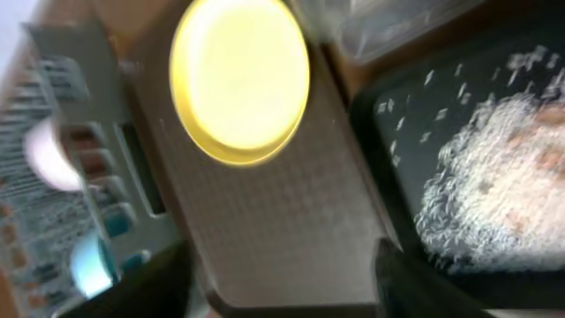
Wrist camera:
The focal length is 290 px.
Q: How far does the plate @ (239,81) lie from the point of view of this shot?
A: 32.0 centimeters.
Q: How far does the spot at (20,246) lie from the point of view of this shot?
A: 64.4 centimeters.
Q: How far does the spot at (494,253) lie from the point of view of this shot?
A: 22.6 centimeters.
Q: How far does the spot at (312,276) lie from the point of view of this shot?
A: 32.2 centimeters.
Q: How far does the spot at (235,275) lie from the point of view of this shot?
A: 38.9 centimeters.
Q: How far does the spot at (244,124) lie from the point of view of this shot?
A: 32.8 centimeters.
